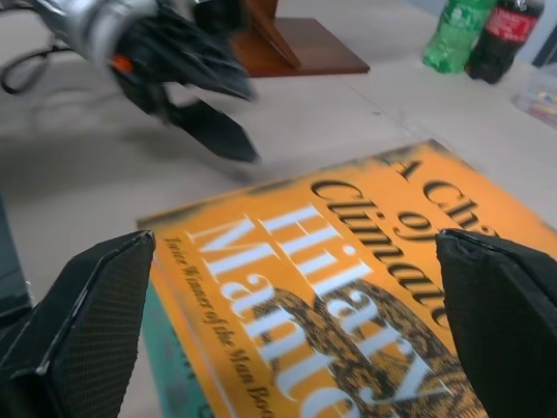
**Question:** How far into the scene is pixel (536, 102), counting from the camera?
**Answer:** That's 55.0 cm.

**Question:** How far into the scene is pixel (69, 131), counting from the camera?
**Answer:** That's 34.5 cm.

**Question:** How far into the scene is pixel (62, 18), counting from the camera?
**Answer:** That's 25.5 cm.

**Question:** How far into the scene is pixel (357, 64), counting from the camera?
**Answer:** That's 55.7 cm.

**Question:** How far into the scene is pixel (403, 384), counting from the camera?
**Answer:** That's 21.3 cm.

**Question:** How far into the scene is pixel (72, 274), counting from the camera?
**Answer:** That's 7.0 cm.

